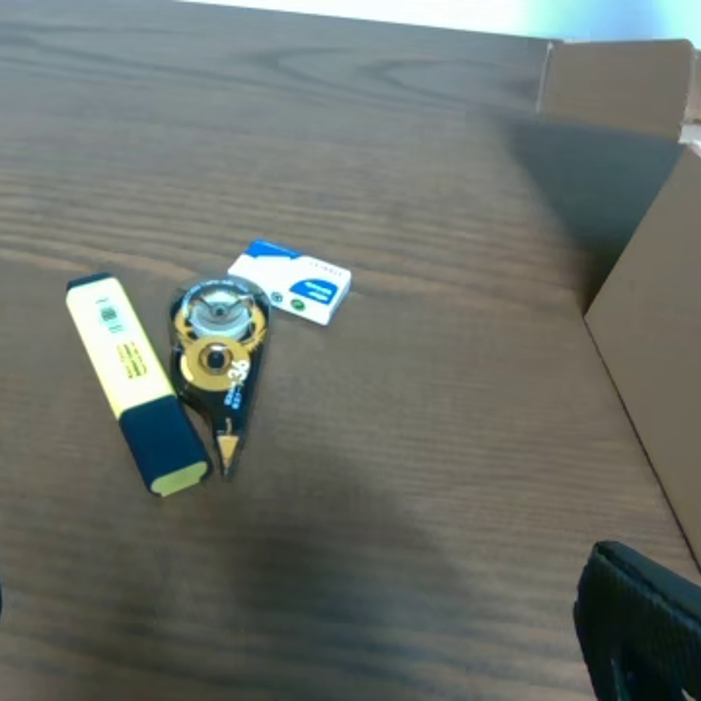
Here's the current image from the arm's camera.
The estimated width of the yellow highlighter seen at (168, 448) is 0.9 in.
